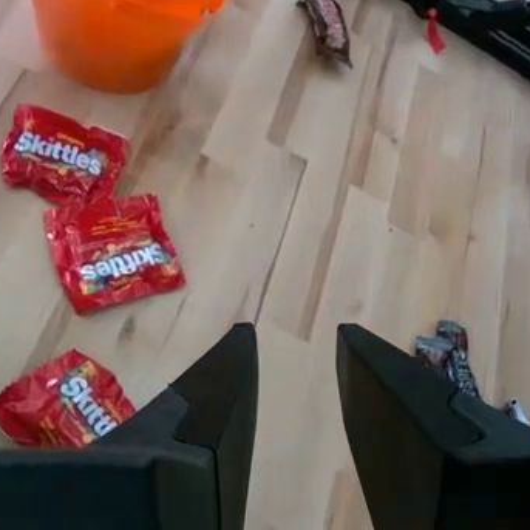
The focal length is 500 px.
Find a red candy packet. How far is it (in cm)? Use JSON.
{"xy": [65, 156], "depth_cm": 34.6}
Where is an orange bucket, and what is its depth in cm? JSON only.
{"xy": [116, 30], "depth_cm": 32.3}
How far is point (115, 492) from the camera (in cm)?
3.6
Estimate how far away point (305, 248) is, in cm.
40.8
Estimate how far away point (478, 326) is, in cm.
44.5
